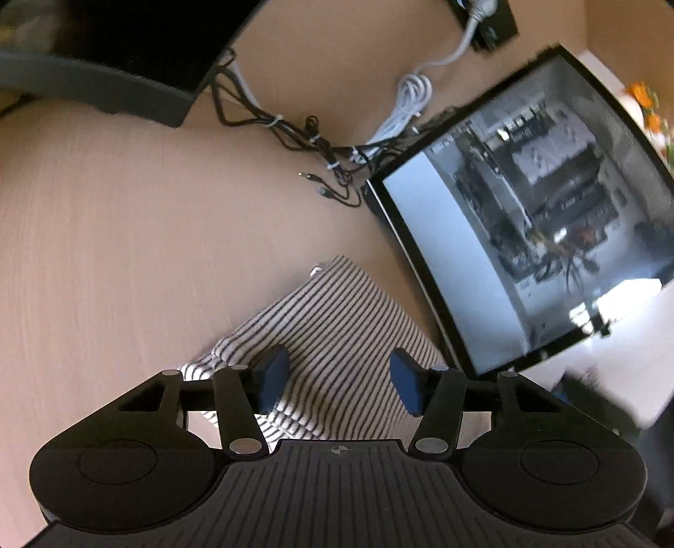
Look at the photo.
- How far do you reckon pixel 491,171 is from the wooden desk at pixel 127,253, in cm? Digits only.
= 41.0
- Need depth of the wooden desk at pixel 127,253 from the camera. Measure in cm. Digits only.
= 16.2
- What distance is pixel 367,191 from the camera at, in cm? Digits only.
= 46.9
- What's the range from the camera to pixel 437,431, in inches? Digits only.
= 2.6
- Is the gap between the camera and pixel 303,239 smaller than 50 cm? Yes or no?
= Yes.
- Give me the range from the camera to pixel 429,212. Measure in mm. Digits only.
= 422
